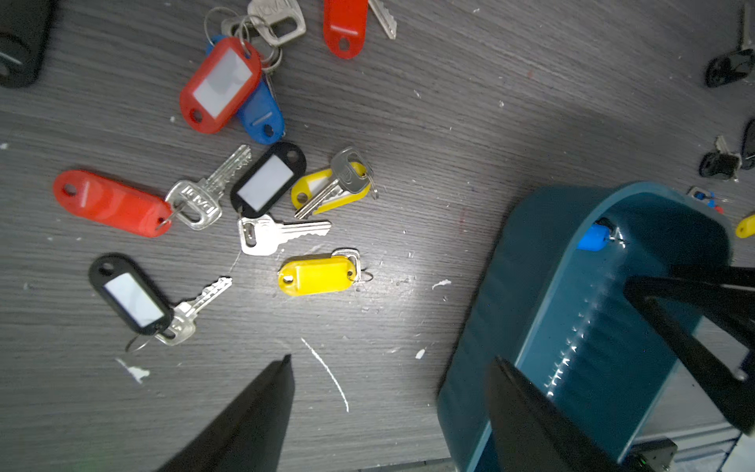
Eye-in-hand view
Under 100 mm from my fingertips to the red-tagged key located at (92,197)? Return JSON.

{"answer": false}

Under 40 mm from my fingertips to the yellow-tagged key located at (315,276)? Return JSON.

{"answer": false}

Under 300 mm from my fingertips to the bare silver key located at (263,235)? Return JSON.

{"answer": true}

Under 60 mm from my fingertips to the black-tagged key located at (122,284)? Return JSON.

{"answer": false}

